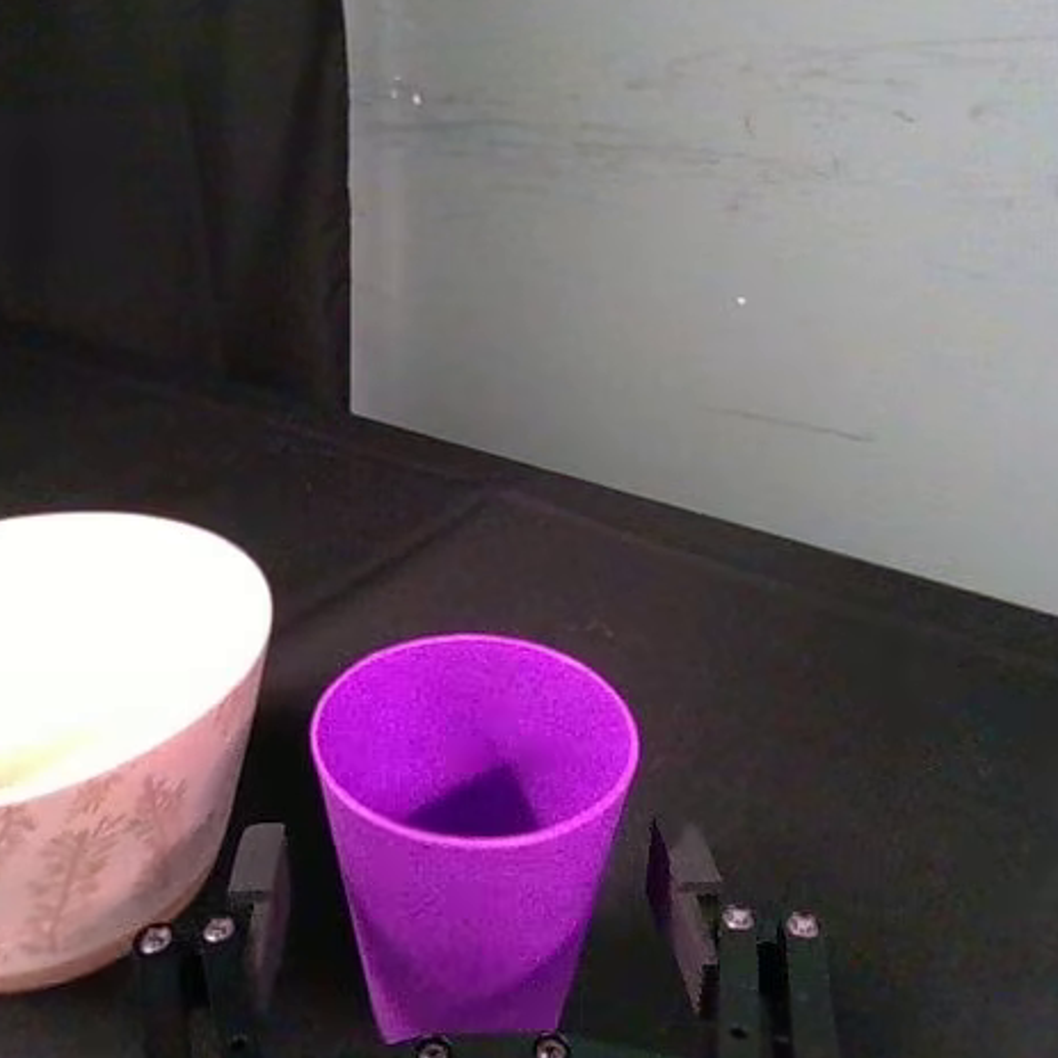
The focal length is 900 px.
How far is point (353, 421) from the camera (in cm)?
56.7
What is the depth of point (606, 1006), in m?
0.214
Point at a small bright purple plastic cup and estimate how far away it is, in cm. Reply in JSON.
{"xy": [471, 755], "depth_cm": 21.3}
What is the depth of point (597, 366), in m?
0.789
